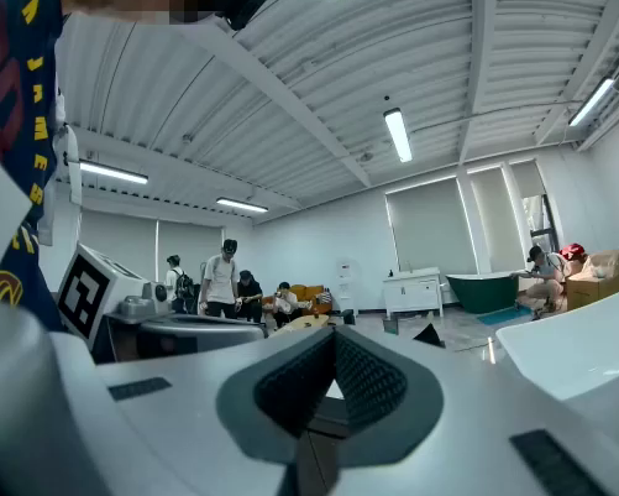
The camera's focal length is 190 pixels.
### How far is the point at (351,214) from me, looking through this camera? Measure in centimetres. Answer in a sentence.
It's roughly 423 centimeters from the lens.

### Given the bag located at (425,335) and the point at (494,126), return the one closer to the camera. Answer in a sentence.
It looks like the bag located at (425,335) is nearer.

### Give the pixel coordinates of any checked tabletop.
I can't spot any checked tabletop.

